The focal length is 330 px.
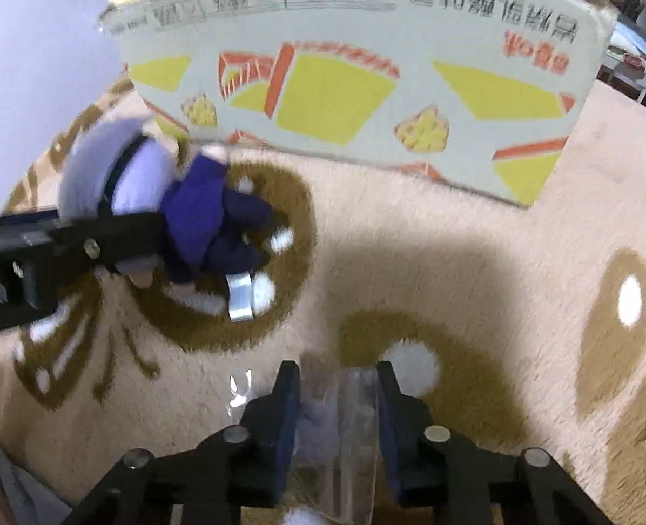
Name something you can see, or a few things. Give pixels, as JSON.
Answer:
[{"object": "clear plastic bag", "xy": [348, 457]}]

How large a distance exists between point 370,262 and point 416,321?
0.122 feet

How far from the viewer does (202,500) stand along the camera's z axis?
55 millimetres

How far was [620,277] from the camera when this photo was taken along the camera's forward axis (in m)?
0.133

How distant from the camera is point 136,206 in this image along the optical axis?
14.0 centimetres

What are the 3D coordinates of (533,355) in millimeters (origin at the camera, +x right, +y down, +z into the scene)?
(99, 43, 130)

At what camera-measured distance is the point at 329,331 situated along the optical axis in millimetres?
154

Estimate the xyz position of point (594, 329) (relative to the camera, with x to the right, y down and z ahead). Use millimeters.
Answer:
(140, 32, 127)

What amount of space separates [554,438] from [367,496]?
0.301 feet

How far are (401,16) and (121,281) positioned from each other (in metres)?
0.213

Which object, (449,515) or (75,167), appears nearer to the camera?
(449,515)

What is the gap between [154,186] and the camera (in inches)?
5.76

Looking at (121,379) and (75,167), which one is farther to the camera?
(121,379)

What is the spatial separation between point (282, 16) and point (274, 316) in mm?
138

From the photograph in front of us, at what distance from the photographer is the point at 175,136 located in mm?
220

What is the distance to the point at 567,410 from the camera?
0.115 metres

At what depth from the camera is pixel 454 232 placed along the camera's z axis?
0.163 m

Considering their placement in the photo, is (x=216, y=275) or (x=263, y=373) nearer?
(x=263, y=373)
